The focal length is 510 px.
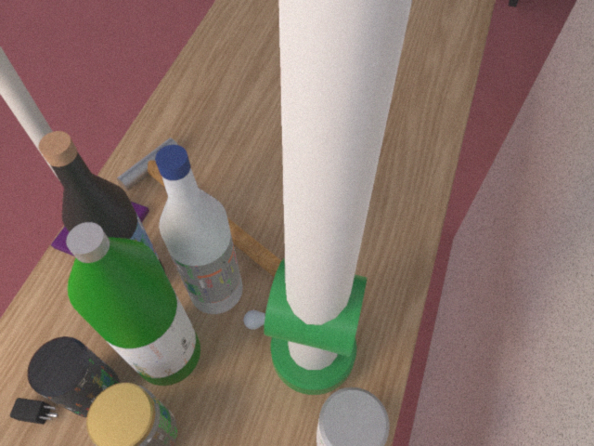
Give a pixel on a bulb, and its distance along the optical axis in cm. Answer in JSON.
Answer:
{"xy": [254, 319], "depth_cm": 68.8}

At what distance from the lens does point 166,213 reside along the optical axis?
545 millimetres

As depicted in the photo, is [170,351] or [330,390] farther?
[330,390]

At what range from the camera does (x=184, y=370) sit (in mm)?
651

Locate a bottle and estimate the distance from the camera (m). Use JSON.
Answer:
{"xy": [198, 236], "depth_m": 0.550}

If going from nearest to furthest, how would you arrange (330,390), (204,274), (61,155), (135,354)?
(61,155) → (135,354) → (204,274) → (330,390)

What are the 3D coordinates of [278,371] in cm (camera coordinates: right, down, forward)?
(-2.3, 18.6, 64.5)

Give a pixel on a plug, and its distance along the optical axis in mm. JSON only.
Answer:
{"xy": [32, 411], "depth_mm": 625}

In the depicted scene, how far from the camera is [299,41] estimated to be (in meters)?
0.25

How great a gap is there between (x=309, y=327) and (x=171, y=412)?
253 millimetres

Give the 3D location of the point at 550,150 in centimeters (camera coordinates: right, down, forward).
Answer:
(44.4, -12.7, 90.0)

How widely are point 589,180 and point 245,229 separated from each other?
18.85 inches

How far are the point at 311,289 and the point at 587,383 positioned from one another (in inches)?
11.79

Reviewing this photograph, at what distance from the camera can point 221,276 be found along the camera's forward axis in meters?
0.63

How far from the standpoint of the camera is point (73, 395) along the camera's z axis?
22.14 inches

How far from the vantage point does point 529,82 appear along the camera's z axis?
7.470ft

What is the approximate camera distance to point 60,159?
48.9 cm

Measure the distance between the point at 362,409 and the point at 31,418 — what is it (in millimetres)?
399

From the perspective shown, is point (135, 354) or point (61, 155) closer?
point (61, 155)

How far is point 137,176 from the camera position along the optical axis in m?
0.82
